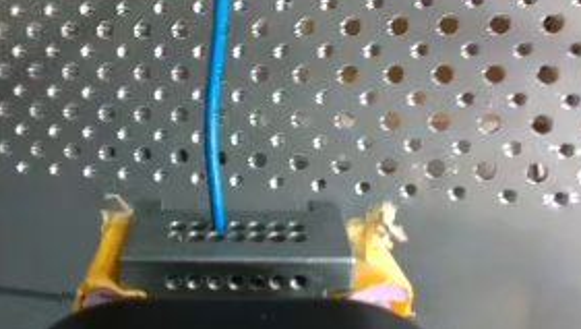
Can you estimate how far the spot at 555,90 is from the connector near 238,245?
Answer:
19.5 centimeters
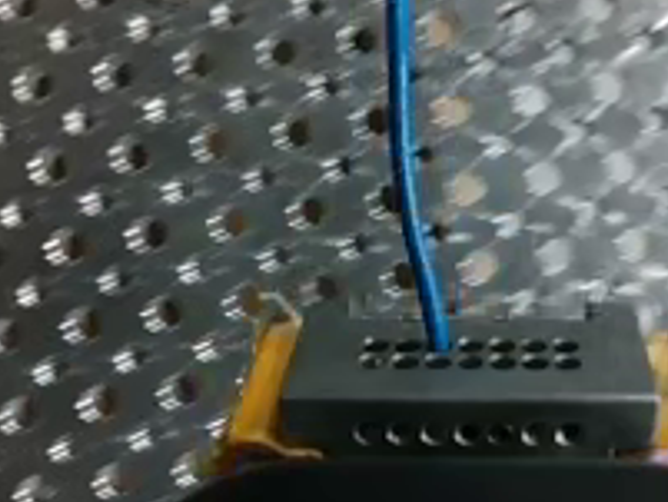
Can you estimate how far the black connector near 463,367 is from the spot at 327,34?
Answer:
15.3 centimeters
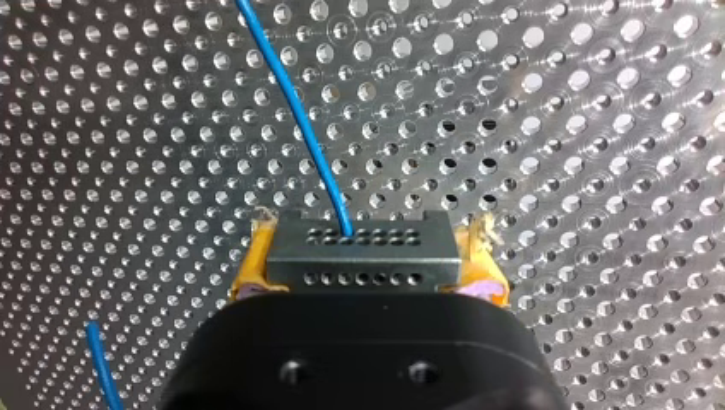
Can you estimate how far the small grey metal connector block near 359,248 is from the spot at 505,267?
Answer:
18.3 centimeters
